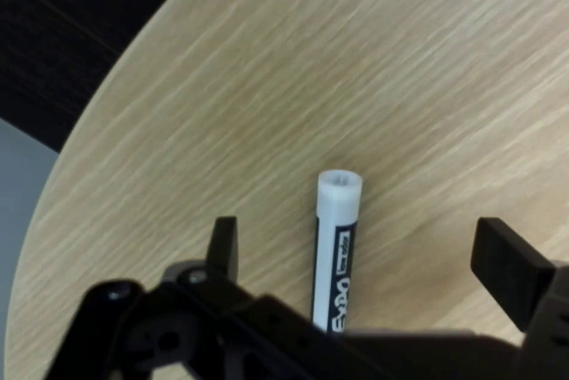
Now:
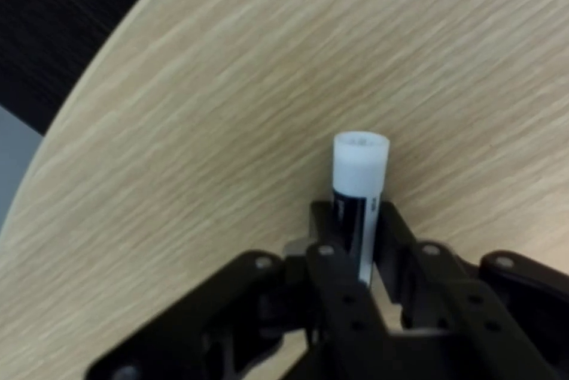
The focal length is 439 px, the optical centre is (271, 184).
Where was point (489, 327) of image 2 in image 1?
on the gripper
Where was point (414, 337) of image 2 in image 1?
on the gripper
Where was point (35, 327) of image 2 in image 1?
[51, 345]
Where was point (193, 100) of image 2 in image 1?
[150, 160]
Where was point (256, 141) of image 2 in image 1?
[205, 187]
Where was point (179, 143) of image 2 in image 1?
[144, 193]
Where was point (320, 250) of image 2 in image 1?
on the gripper
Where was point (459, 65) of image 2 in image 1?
[362, 113]
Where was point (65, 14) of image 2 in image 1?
[78, 44]
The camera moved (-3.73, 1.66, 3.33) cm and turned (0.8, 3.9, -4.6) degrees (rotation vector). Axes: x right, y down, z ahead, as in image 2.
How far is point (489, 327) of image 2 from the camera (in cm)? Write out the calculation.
In image 1: it moves with the camera, so can't triangulate
Depth by eye ≈ 8.9 cm
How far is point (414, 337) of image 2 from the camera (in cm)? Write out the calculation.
In image 1: it moves with the camera, so can't triangulate
Depth by eye ≈ 9.5 cm
